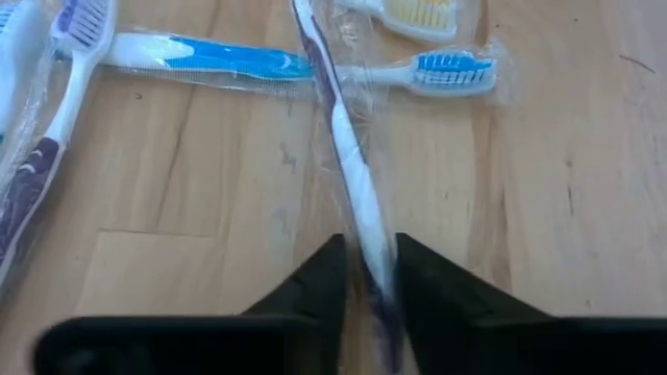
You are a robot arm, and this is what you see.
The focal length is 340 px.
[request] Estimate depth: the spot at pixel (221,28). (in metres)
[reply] roughly 0.143 m
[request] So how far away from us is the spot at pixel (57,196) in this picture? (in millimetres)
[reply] roughly 121 mm
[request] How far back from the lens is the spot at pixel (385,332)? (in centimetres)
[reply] roughly 9.5 cm
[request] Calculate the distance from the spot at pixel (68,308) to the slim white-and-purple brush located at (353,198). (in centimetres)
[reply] roughly 9.9 cm
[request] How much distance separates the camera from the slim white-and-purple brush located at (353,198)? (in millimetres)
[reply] roughly 103 mm
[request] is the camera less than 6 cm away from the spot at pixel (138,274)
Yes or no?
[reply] no
